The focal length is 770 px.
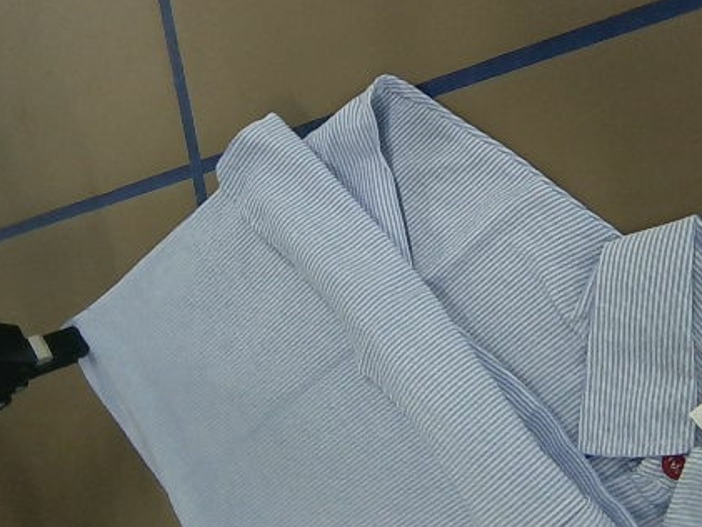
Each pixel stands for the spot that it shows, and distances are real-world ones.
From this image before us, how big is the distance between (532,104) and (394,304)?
0.128 metres

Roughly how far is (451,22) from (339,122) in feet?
0.274

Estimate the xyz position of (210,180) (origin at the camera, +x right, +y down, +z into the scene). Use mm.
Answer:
(-93, -55, 517)

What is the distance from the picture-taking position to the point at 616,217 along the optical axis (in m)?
0.367

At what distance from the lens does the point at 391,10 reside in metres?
0.428

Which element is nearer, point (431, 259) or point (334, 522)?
point (431, 259)

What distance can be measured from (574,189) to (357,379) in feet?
0.526

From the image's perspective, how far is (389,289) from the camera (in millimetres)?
419

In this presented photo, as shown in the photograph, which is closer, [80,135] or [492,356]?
[492,356]

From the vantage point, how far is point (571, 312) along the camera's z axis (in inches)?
14.87

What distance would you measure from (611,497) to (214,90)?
0.342 m

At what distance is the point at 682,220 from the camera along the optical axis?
0.345 metres

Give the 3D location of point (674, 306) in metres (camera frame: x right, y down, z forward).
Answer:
(0.150, 0.020, 0.350)

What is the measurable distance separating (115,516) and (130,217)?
22.4 cm

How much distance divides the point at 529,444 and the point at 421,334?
0.078m

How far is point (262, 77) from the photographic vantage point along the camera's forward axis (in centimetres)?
48.5

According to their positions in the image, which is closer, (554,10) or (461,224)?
(554,10)

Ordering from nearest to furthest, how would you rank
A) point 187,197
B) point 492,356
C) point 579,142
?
point 579,142 < point 492,356 < point 187,197

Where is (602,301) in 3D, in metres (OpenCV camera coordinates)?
(0.122, 0.018, 0.367)

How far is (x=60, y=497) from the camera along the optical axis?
630 mm

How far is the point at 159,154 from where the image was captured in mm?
542

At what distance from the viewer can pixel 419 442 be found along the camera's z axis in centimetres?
42.0

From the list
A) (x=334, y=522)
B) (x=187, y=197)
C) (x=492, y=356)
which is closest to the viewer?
(x=492, y=356)
